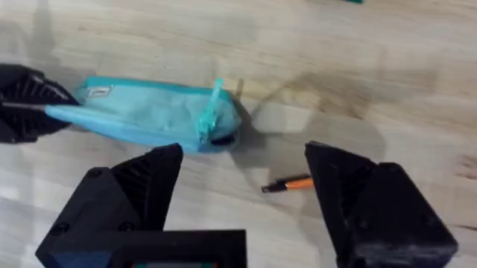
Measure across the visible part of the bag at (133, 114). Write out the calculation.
Physical size ≈ 21.7 cm
Edges: (46, 113), (238, 116)
Size in the image = √((238 − 46)² + (116 − 113)²) = 192 px
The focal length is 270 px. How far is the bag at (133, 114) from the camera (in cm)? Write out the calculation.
Depth = focal length × physical size ÷ size in the image = 270 × 21.7 ÷ 192 = 30.5 cm
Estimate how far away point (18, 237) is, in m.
0.447
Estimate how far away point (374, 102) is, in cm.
33.4
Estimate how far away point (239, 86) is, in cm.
36.1
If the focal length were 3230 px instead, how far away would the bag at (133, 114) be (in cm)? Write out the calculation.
Depth = focal length × physical size ÷ size in the image = 3230 × 21.7 ÷ 192 = 365.1 cm
